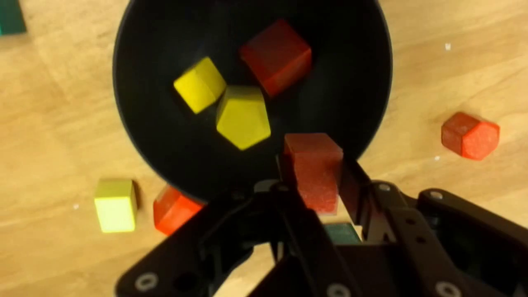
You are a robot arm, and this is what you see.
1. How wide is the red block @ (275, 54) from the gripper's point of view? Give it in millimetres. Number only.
42
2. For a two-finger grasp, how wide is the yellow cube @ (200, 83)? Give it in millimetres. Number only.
35
